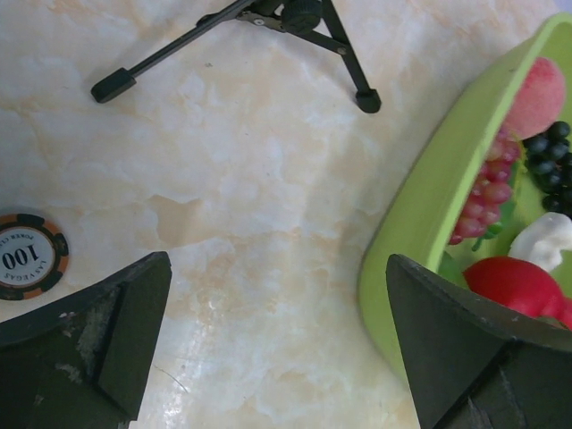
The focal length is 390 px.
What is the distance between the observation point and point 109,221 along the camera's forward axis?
0.196 metres

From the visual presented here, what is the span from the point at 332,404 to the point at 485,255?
7.65 inches

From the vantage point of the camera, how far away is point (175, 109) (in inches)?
8.66

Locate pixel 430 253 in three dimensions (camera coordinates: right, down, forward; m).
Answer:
(0.076, 0.021, 0.207)

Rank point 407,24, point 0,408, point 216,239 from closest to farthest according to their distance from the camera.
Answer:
point 0,408 < point 216,239 < point 407,24

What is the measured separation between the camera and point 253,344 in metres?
0.237

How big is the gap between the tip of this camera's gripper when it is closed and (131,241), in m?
0.094

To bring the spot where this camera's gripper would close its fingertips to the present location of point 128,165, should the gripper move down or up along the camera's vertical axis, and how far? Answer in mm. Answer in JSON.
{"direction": "up", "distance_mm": 45}

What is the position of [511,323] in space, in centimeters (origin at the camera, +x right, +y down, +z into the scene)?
(4.8, 2.3, 8.3)

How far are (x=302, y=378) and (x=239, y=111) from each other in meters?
0.178

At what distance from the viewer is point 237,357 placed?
0.754 ft

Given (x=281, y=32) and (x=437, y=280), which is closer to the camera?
(x=437, y=280)

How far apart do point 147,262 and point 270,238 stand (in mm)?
125

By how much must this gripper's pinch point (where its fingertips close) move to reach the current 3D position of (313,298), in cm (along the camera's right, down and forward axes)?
(2.2, 3.7, 11.4)

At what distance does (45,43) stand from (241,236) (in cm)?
14.4

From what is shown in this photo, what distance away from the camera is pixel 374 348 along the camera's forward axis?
0.953ft

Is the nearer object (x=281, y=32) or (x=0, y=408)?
(x=0, y=408)

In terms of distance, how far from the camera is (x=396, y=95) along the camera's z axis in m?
0.325

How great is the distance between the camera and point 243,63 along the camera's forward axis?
0.811 ft

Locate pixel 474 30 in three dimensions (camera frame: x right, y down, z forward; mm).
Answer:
(192, -188, 398)

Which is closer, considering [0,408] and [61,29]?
[0,408]

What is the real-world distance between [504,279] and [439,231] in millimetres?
125

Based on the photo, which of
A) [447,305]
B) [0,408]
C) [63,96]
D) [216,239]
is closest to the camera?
[0,408]

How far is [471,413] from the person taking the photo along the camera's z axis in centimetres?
8.5

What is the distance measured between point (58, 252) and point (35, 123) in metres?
0.063

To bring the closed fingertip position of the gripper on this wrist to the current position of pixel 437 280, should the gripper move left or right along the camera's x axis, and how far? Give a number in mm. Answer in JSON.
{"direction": "right", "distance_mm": 48}

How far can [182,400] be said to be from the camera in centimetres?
21.0
